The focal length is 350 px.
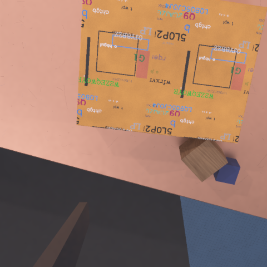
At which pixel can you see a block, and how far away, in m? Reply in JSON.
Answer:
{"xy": [202, 157], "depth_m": 0.448}

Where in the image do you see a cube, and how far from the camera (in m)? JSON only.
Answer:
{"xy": [228, 172], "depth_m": 0.472}

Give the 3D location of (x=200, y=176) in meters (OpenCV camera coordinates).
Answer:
(0.088, 0.057, 0.458)

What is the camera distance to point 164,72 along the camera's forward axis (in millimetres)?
398

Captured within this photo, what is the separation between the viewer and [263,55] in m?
0.442

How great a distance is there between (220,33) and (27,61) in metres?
0.243

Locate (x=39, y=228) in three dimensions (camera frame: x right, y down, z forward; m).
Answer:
(-0.224, 0.228, 0.874)

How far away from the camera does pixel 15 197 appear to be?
0.960 meters

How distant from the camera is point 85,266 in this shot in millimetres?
798

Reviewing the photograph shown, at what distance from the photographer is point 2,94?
479mm

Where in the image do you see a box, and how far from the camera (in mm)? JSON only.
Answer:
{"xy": [168, 66], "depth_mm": 396}

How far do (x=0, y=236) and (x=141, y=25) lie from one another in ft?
2.074

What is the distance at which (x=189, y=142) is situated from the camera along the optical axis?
0.476 m

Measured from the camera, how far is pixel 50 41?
452 mm

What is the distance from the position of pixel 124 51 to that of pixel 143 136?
137 mm

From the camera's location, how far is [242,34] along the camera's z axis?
1.242 feet
